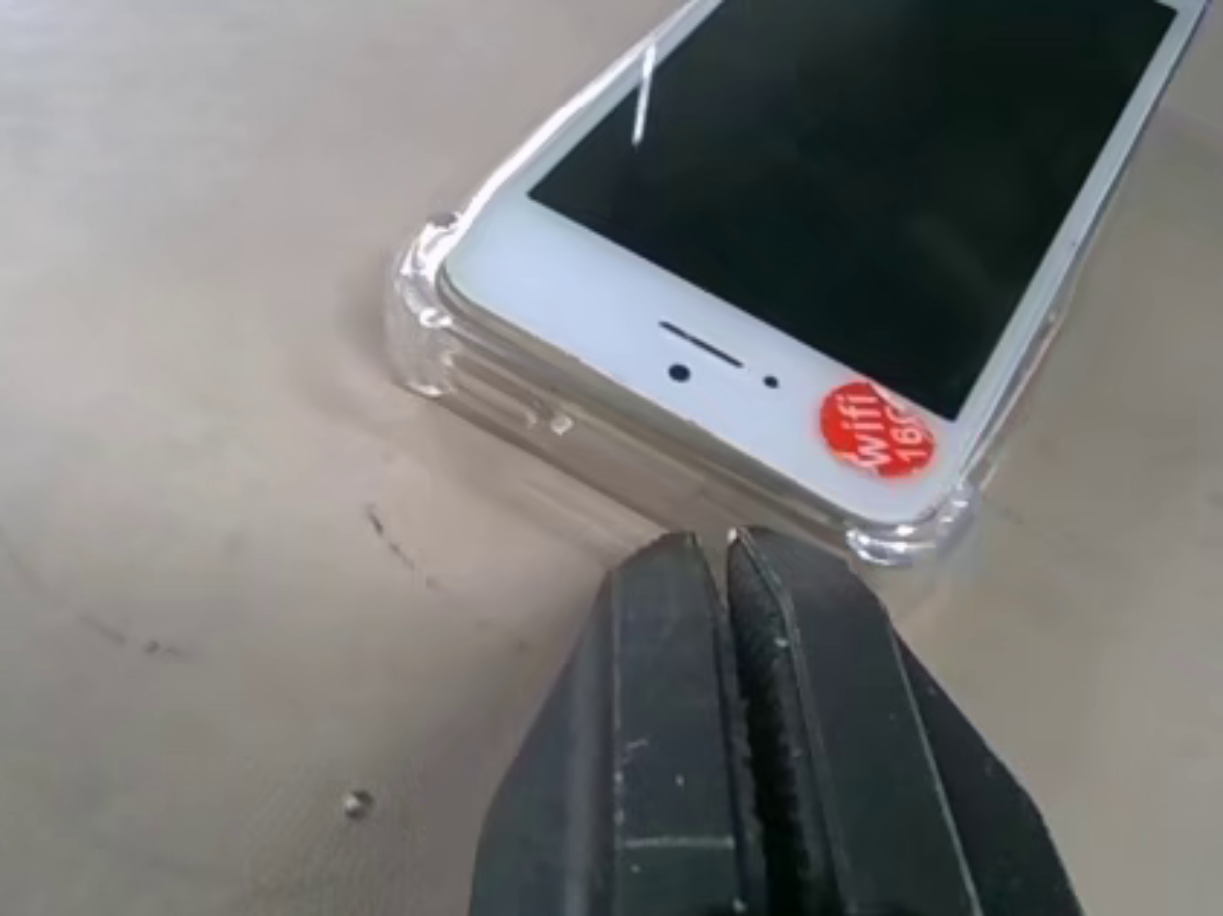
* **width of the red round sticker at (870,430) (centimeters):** 1.1
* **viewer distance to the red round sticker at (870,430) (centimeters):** 10.5
